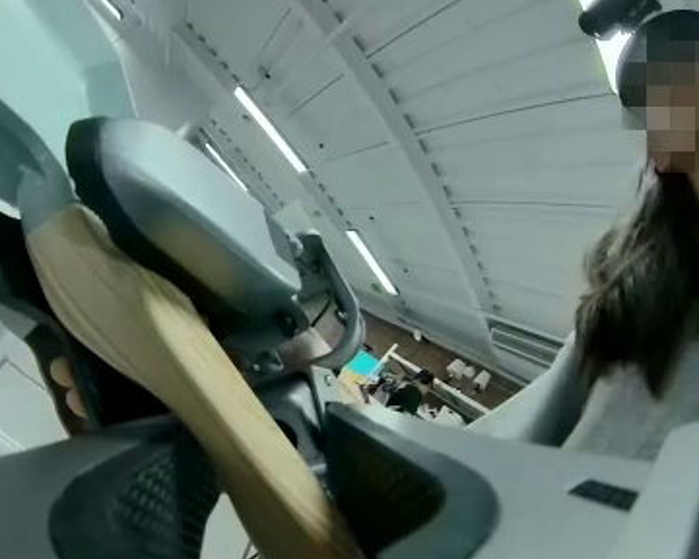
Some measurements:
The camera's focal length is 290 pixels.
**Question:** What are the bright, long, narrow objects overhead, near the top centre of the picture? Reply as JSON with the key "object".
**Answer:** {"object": "ceiling lights"}

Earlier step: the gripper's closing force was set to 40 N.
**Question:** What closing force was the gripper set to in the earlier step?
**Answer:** 40 N

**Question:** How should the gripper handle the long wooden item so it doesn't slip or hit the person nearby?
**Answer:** Grip it firmly and move it slowly.

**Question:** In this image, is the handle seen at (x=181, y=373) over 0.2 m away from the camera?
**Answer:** No

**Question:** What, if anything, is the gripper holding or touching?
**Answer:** It appears to be holding a long, light wooden object.

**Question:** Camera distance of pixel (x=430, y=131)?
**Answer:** 2.26 m

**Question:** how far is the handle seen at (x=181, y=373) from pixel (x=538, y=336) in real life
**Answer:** 3.86 m

